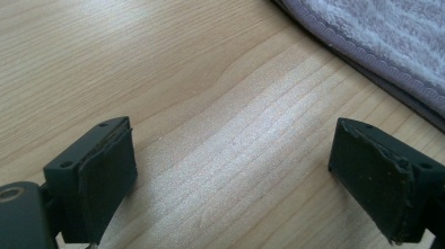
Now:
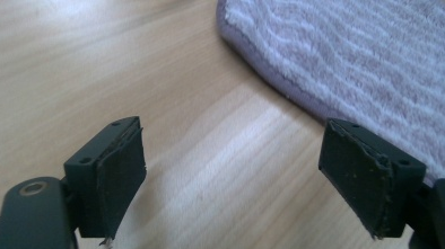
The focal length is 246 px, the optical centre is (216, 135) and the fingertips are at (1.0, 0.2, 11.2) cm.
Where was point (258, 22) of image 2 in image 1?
out of view
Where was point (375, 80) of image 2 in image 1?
[434, 28]
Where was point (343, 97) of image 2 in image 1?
[395, 46]
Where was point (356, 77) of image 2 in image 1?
[410, 25]
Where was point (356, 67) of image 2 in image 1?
[411, 14]
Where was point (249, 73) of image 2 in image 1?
[288, 21]
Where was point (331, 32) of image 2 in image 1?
out of view
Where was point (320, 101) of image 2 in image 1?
[367, 50]
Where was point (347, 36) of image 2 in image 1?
out of view
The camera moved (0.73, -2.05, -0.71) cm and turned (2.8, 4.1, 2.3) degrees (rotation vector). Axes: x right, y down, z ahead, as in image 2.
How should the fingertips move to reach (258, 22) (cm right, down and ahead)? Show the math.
Match in image 1: out of view, so can't triangulate
Depth: about 15.3 cm
Right of the camera = (x - centre x) * depth / focal length = (258 - 216) * 15.3 / 246 = 2.6 cm
Down from the camera = (y - centre y) * depth / focal length = (22 - 135) * 15.3 / 246 = -7.0 cm
Offset = (right, down, depth) - fingertips = (2.6, -7.0, 15.3) - (1.0, 0.2, 11.2) = (1.6, -7.2, 4.1) cm
Between the fingers? no
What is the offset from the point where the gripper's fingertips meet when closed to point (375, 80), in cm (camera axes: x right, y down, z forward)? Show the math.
Match in image 1: (434, 28)
Lens distortion: small
Without the rotation = (434, 28) rotated by (-2.8, -4.1, -2.3) degrees = (397, 40)
Parallax in y = 40 - 80 = -40 px
Pixels from centre = 40 - 135 = -95 px
Depth = (focal length * move down - pixels from centre * move ahead) / parallax = (246 * (-2.05) - (-95) * (-0.71)) / (-40) = (-504.3 - 67.45) / (-40) = -571.75 / (-40) = 14.3 cm
Right of the camera = (x - centre x) * depth / focal length = (375 - 216) * 14.3 / 246 = 9.2 cm
Down from the camera = (y - centre y) * depth / focal length = (80 - 135) * 14.3 / 246 = -3.2 cm
Offset = (right, down, depth) - fingertips = (9.2, -3.2, 14.3) - (1.0, 0.2, 11.2) = (8.2, -3.4, 3.1) cm
Between the fingers? no
